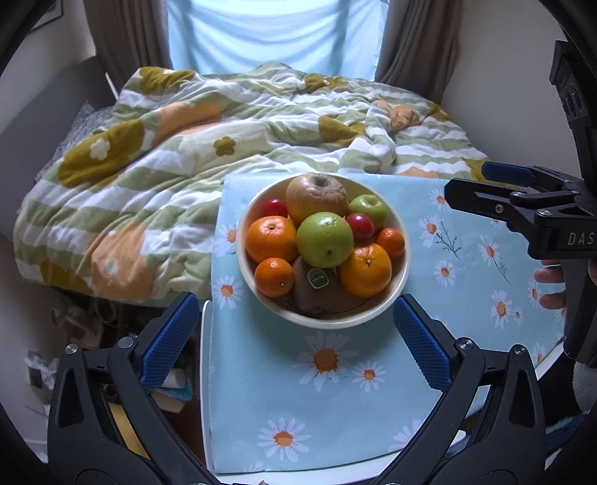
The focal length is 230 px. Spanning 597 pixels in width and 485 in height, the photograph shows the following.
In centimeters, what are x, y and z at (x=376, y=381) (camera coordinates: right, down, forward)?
(8.3, 16.1, 19.2)

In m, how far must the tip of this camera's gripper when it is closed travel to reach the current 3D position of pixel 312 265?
0.08

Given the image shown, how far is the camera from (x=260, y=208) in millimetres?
272

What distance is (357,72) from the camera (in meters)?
1.23

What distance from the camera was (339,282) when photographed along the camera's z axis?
224mm

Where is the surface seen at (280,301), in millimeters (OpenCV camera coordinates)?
(-16, 70, 212)

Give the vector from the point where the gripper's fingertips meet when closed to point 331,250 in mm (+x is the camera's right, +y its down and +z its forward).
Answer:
(31, -16, 69)

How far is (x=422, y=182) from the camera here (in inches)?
14.22

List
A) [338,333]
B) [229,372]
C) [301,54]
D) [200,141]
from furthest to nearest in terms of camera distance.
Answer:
[301,54] → [200,141] → [338,333] → [229,372]

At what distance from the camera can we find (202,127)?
2.103 ft

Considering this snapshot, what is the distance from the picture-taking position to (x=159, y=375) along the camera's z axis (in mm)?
63

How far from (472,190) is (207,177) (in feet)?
2.04

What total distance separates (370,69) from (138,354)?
1687mm

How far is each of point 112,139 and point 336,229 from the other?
0.74m

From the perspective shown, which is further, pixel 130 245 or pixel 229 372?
pixel 130 245

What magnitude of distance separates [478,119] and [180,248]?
141.1 cm

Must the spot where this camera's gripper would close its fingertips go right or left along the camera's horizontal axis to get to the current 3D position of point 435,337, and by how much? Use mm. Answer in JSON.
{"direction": "right", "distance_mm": 55}

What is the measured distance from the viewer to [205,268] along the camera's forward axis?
42.9 centimetres

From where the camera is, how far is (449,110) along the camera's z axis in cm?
104.5

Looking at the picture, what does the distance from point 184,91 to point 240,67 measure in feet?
2.28

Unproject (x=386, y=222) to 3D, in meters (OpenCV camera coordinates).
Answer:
(0.113, -0.007, 0.275)

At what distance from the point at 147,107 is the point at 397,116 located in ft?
3.25

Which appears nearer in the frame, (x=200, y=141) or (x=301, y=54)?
(x=200, y=141)

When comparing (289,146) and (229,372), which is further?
(289,146)

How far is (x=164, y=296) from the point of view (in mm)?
482

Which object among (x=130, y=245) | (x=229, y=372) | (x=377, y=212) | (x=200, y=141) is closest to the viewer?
(x=229, y=372)

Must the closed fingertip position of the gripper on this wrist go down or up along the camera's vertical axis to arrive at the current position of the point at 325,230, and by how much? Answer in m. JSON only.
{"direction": "up", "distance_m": 0.033}
